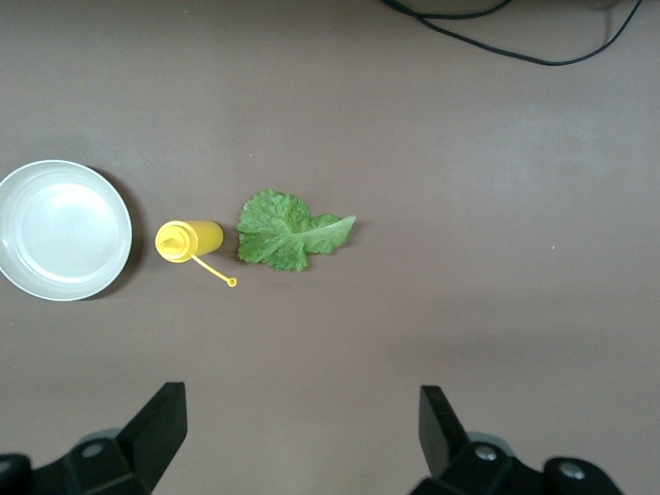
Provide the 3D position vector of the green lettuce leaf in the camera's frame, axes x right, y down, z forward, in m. [-0.076, -0.028, 0.570]
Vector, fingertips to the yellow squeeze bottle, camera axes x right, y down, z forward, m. [-0.154, -0.068, 0.272]
